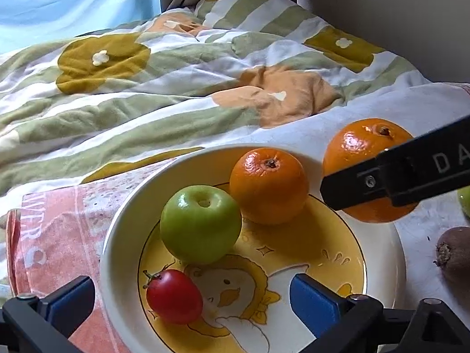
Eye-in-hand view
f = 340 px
In a mirrored copy of this image, which would be further right, the green apple or the kiwi?
[A] the kiwi
[B] the green apple
[B]

If the image were flipped so that up becomes down, which side of the green apple would the kiwi be on, right or left?
[A] left
[B] right
[B]

